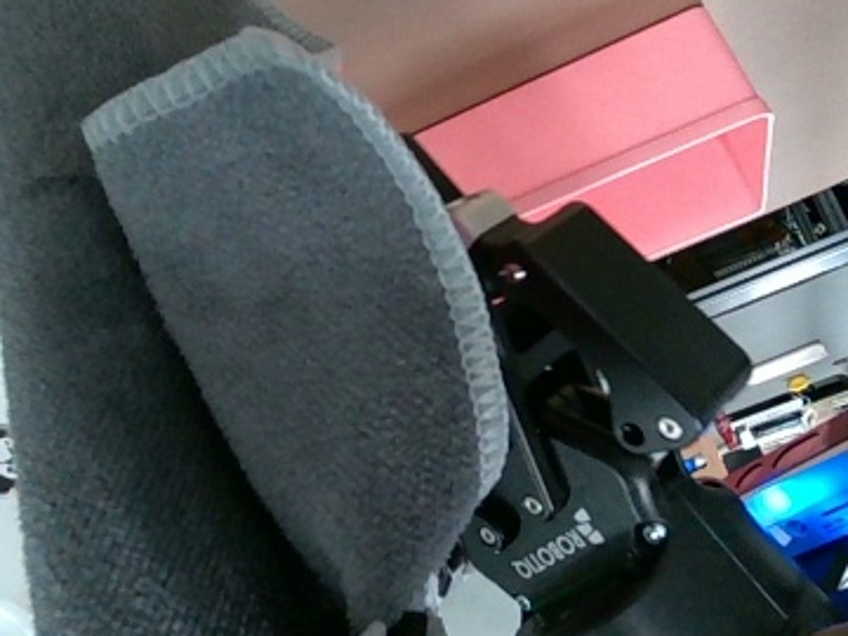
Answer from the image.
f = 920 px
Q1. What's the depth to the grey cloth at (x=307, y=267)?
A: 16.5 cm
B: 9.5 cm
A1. A: 16.5 cm

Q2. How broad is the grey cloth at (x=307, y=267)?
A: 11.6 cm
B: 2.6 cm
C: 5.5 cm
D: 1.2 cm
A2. C: 5.5 cm

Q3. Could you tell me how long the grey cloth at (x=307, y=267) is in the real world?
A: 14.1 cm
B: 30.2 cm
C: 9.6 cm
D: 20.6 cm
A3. C: 9.6 cm

